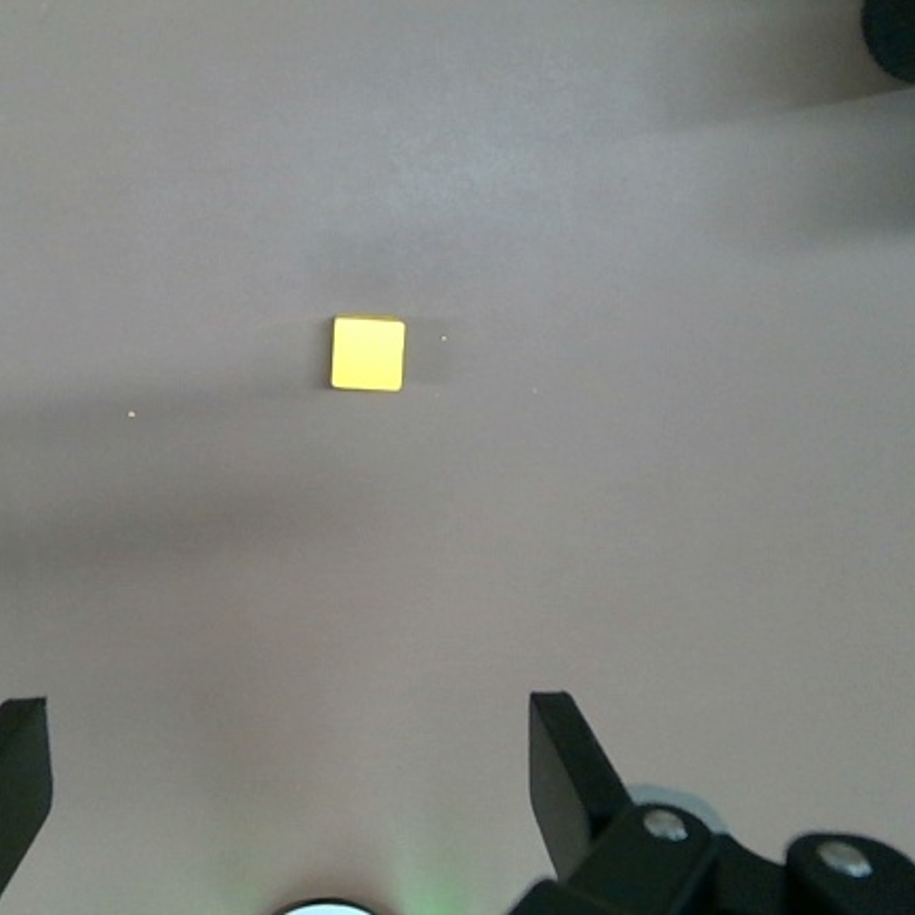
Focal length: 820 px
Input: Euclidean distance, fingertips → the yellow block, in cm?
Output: 42.8 cm
